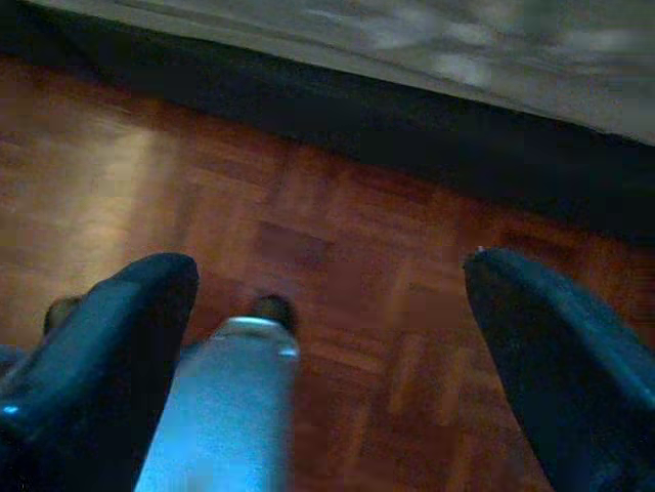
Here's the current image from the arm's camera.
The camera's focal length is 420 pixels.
Q: Compute the depth difference, the spot at pixel (323,236) minus the spot at pixel (496,259). Tell me briefly.
A: Roughly 21.8 inches.
Q: Compute the depth difference, the spot at pixel (406,308) minus the spot at pixel (548,393). Tell me briefly.
A: Roughly 22.9 inches.
Q: Calculate the distance from the spot at pixel (323,236) to the spot at pixel (406,308). Tell me briefly.
A: Roughly 6.8 inches in a straight line.
